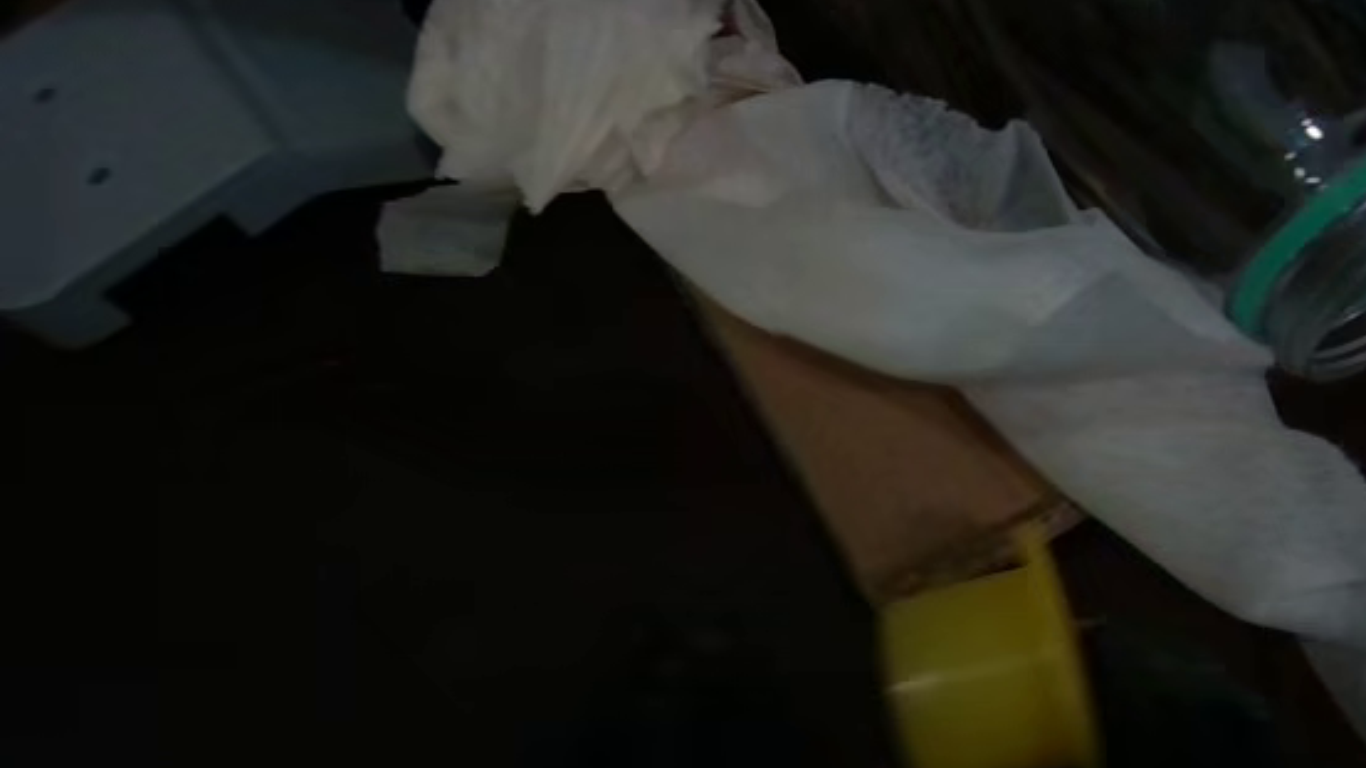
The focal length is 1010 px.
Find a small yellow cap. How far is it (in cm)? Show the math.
Position in the image: (989, 675)
Opposite edges: (889, 699), (1079, 657)
Apparent size = √((1079 - 889)² + (699 - 657)²) = 195 px
Real size ≈ 1.8 cm
Distance = focal length × real size / apparent size = 1010 × 1.8 / 195 = 9.3 cm
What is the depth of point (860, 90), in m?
0.156
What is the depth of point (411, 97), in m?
0.171
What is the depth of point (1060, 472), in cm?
14.0
